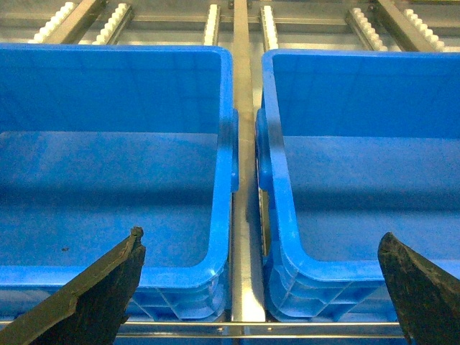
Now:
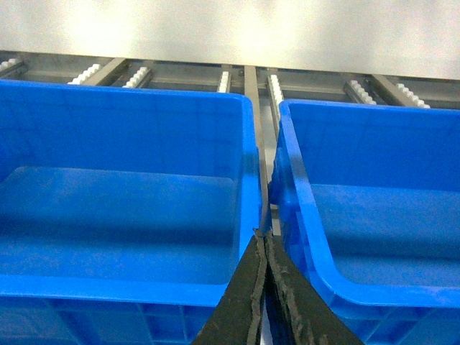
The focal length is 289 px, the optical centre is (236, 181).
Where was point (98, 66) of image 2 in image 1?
[71, 5]
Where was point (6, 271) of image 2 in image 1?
[6, 239]
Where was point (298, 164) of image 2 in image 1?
[275, 131]
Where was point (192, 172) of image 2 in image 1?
[178, 129]
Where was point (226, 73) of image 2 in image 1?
[214, 7]
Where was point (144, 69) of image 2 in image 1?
[123, 6]
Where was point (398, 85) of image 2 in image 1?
[406, 12]
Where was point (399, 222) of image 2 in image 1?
[387, 173]
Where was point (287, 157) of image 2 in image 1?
[266, 122]
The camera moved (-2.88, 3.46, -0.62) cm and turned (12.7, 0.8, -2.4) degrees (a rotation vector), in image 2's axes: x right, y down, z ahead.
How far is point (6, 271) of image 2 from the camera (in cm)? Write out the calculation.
In image 1: (6, 239)
Lens distortion: small
Corrected for the turn = (6, 239) rotated by (-12.7, -0.8, 2.4) degrees = (-21, 300)
Parallax in y = 300 - 271 = 29 px
Pixels from centre = 300 - 181 = 119 px
Depth = (focal length * move down - pixels from centre * move ahead) / parallax = (289 * 3.46 - 119 * (-0.62)) / 29 = (999.94 - (-73.78)) / 29 = 1073.72 / 29 = 37.0 cm
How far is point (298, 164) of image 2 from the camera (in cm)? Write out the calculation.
In image 1: (275, 131)
Lens distortion: small
Corrected for the turn = (275, 131) rotated by (-12.7, -0.8, 2.4) degrees = (271, 197)
Parallax in y = 197 - 164 = 33 px
Pixels from centre = 197 - 181 = 16 px
Depth = (focal length * move down - pixels from centre * move ahead) / parallax = (289 * 3.46 - 16 * (-0.62)) / 33 = (999.94 - (-9.92)) / 33 = 1009.86 / 33 = 30.6 cm
